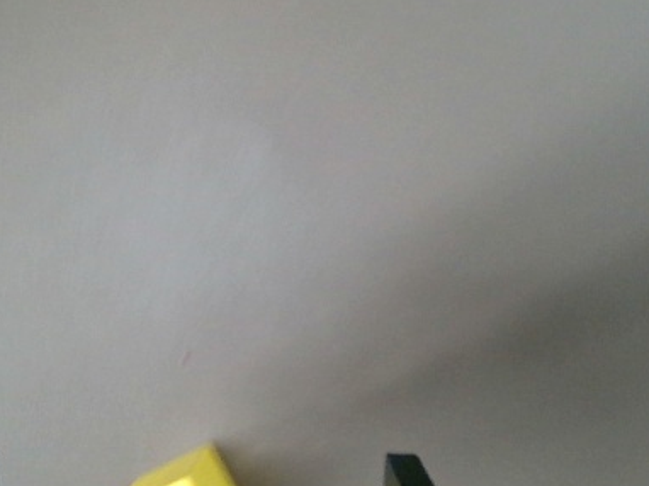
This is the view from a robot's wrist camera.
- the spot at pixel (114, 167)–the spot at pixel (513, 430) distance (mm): 250
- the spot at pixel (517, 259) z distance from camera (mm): 342
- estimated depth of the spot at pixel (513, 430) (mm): 348
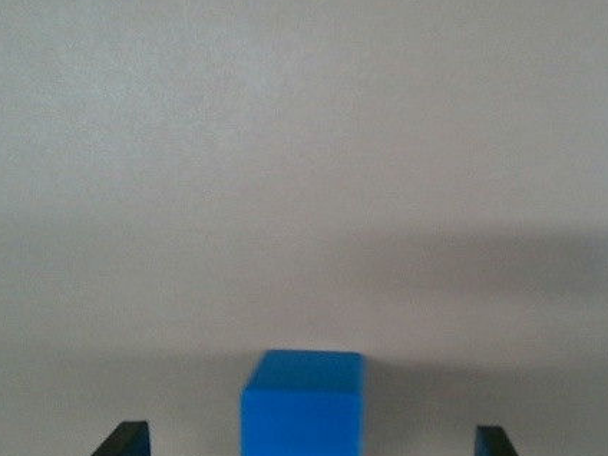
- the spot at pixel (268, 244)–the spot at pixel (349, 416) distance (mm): 89
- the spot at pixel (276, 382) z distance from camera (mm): 235
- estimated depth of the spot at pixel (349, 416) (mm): 222
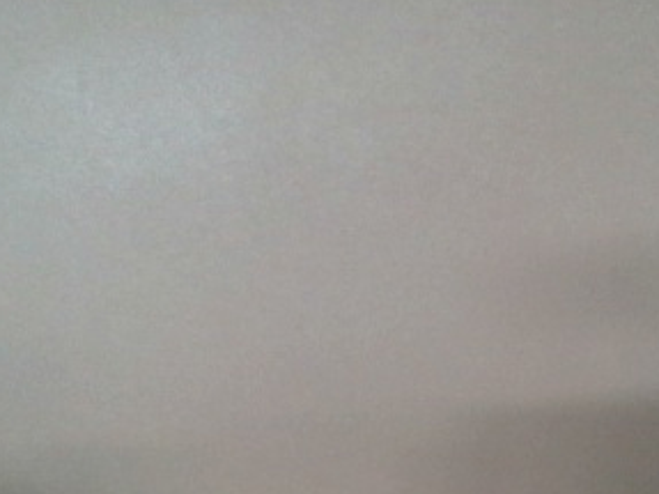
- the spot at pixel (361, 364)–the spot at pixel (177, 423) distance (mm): 90
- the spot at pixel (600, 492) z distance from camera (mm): 368
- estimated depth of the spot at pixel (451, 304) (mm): 373
